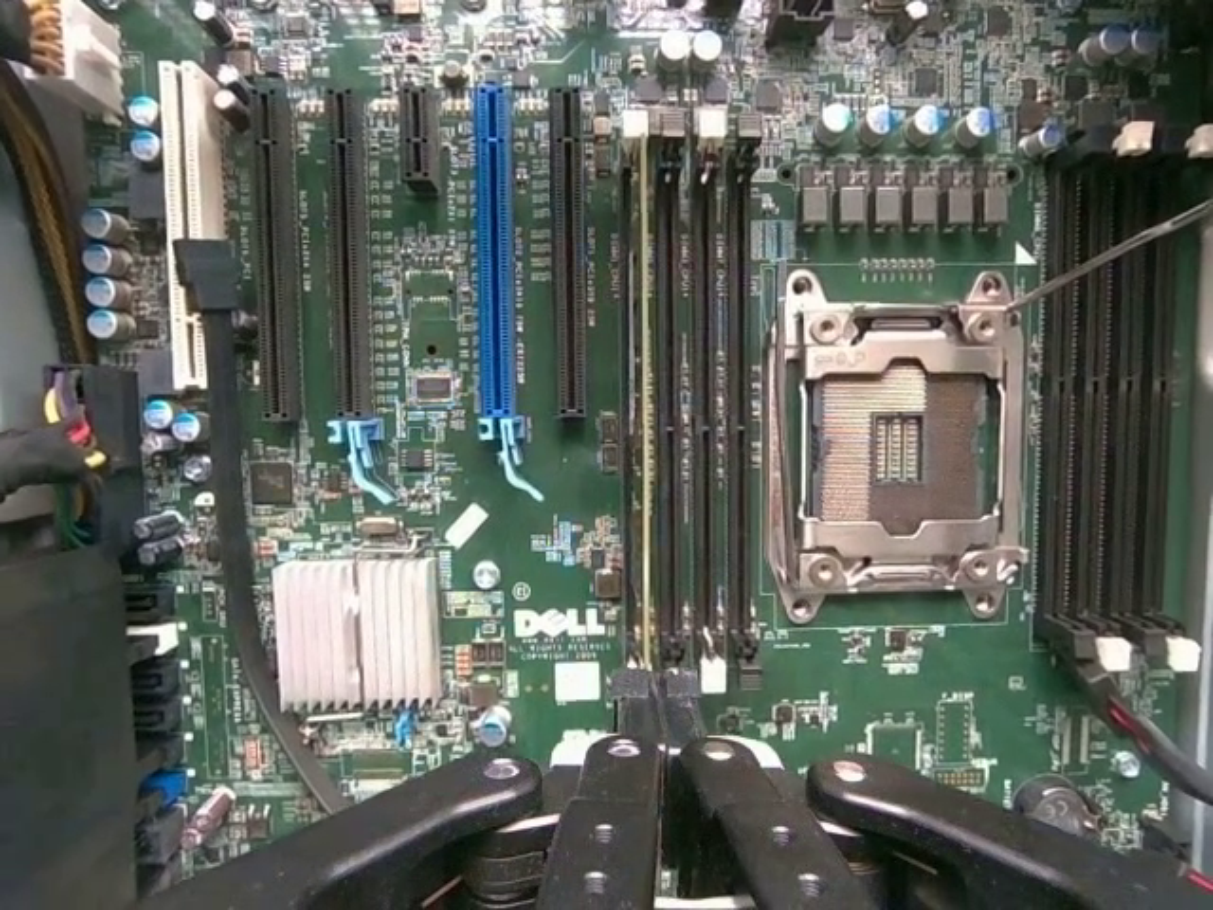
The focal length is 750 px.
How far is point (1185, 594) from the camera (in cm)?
22.6
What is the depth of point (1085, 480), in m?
0.220
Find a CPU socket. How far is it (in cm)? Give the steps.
Position in the image: (895, 399)
Edge pixels: (893, 305), (896, 591)
Span in the image = sqrt((896 - 893)^2 + (591 - 305)^2) = 286 px
Actual span ≈ 8.4 cm
Depth = focal length * actual span / span in the image = 750 * 8.4 / 286 = 22.0 cm
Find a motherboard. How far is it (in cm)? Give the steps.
Position in the image: (641, 359)
Edge pixels: (144, 436), (1187, 436)
Span in the image = 1187 - 144 = 1043 px
Actual span ≈ 30.5 cm
Depth = focal length * actual span / span in the image = 750 * 30.5 / 1043 = 21.9 cm
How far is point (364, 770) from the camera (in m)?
0.223
